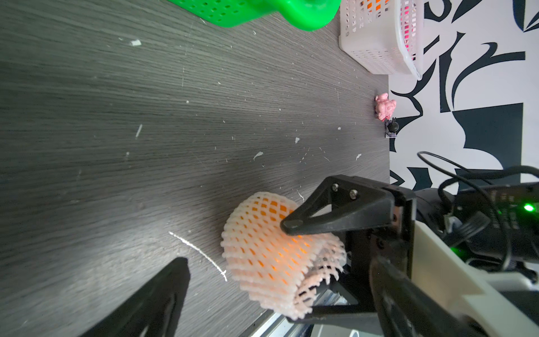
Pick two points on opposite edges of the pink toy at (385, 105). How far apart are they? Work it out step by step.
True size ≈ 6.3 cm
Edge pixels: (385, 93), (386, 118)
Size in the image = √((386 − 385)² + (118 − 93)²) = 25 px
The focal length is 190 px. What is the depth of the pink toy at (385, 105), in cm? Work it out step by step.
Distance = focal length × true size ÷ size in the image = 190 × 6.3 ÷ 25 = 47.9 cm
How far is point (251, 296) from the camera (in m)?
0.132
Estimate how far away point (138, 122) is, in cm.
13.2
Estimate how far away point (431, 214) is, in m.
0.169
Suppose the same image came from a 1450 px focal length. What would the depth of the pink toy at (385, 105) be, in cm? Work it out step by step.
Distance = focal length × true size ÷ size in the image = 1450 × 6.3 ÷ 25 = 365.4 cm
